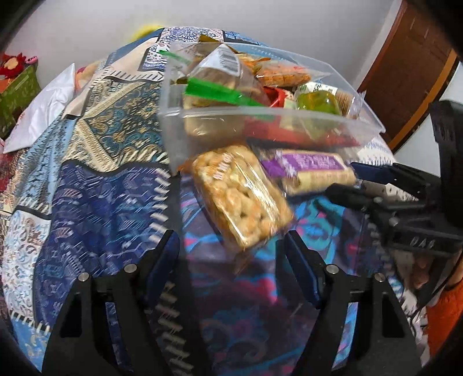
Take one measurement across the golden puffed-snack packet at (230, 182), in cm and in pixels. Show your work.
Real span: about 7.0 cm
Endpoints: (208, 151), (269, 238)
Span in the image = sqrt((269 - 208)^2 + (238 - 151)^2) = 106 px
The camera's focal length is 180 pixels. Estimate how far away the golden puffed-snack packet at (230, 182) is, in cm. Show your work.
Distance from the camera = focal length * real span / span in the image = 180 * 7.0 / 106 = 11.9 cm
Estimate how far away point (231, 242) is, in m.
0.107
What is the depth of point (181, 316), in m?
0.087
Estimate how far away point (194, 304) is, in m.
0.093
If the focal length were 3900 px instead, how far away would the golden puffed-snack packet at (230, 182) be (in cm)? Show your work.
Distance from the camera = focal length * real span / span in the image = 3900 * 7.0 / 106 = 257.5 cm
